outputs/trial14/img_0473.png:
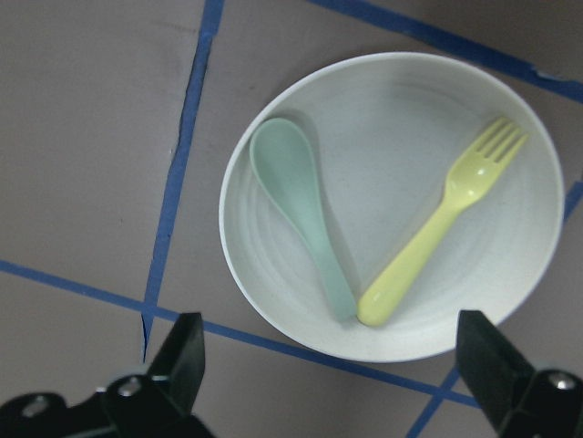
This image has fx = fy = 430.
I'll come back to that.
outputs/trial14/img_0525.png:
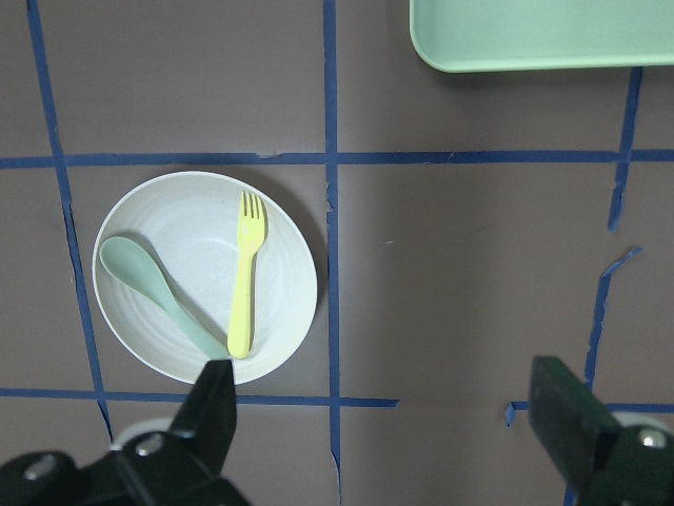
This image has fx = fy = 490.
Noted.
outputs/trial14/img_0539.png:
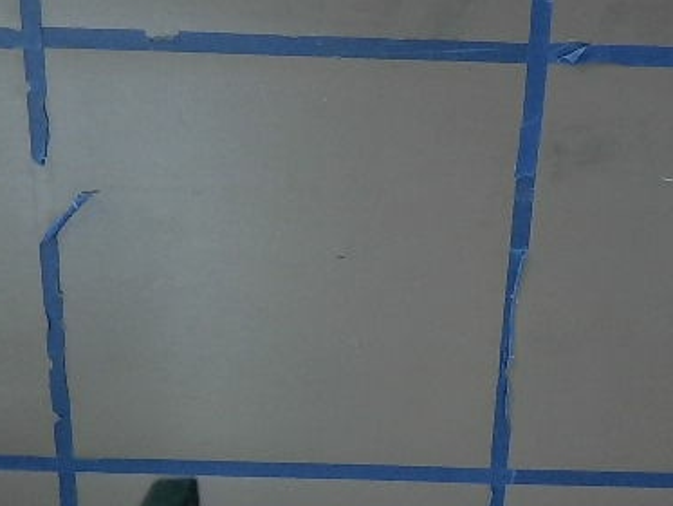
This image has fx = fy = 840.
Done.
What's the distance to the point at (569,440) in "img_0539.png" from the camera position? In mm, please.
The camera is 465 mm from the point at (569,440) in "img_0539.png".
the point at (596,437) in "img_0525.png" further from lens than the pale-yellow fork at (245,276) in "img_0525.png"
nope
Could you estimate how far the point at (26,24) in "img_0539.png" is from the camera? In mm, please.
About 398 mm.
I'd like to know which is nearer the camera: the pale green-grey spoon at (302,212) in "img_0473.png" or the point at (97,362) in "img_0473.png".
Pretty sure it's the pale green-grey spoon at (302,212) in "img_0473.png".
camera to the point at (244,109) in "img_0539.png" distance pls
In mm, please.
It's about 408 mm away.
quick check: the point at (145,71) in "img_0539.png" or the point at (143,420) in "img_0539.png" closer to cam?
It's the point at (145,71) in "img_0539.png".
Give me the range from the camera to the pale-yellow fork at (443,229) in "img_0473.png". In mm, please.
264 mm or so.
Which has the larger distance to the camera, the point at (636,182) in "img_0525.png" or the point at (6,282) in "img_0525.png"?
Probably the point at (6,282) in "img_0525.png".
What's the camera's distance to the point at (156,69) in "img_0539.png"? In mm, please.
403 mm, roughly.
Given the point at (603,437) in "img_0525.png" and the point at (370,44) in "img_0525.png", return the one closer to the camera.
The point at (603,437) in "img_0525.png" is in front.
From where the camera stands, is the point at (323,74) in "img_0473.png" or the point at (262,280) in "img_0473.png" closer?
The point at (323,74) in "img_0473.png", by the look of it.
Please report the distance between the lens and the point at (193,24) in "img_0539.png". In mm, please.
Approximately 394 mm.
